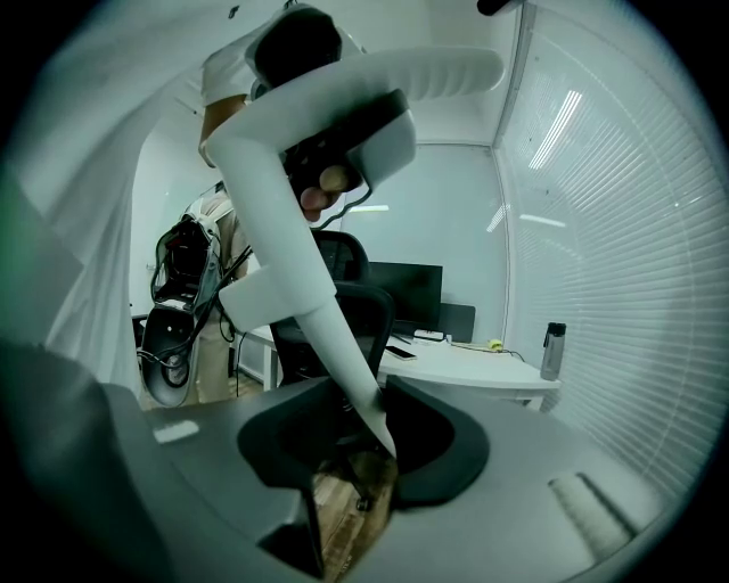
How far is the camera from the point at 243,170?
0.040 m

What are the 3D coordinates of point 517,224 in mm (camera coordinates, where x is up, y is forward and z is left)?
(439, 895, -1040)

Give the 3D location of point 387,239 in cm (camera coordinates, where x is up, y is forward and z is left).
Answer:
(37.1, 124.1, -17.5)

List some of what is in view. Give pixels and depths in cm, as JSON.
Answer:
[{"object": "white pole", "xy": [300, 285], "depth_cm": 5.9}]

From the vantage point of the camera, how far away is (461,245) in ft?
3.538

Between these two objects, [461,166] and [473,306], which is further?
[461,166]

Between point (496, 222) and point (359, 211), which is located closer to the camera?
point (496, 222)

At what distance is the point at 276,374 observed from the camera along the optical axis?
2.497 ft

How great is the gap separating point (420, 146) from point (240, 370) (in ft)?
9.342

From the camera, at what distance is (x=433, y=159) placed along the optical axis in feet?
3.916

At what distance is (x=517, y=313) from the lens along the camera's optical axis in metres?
0.866

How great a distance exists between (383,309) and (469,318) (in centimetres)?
80.6

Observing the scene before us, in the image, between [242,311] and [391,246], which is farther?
[391,246]

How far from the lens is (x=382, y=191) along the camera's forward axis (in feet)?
4.248

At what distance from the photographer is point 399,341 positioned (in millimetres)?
945

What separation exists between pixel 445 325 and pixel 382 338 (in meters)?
0.701

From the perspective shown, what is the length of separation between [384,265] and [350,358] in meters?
1.004

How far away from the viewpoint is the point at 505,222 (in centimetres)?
99.2
